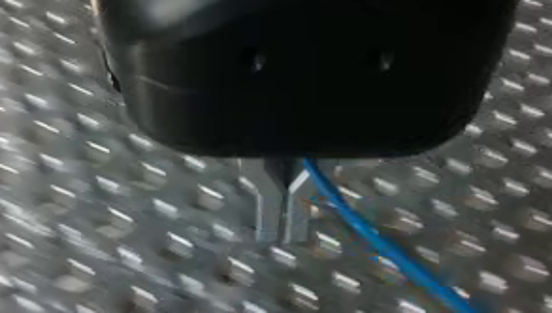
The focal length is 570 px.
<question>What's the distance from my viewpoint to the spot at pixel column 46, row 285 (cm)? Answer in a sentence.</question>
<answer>Relative to the camera, the spot at pixel column 46, row 285 sits at a depth of 15.4 centimetres.</answer>
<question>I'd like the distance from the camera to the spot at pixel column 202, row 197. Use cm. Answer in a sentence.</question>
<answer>The spot at pixel column 202, row 197 appears at a camera distance of 18.0 centimetres.</answer>
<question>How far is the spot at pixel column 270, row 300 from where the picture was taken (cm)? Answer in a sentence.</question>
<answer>The range from the camera to the spot at pixel column 270, row 300 is 16.1 centimetres.</answer>
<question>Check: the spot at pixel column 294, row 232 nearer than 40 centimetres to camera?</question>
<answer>yes</answer>
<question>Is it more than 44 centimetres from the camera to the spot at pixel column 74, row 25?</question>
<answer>no</answer>
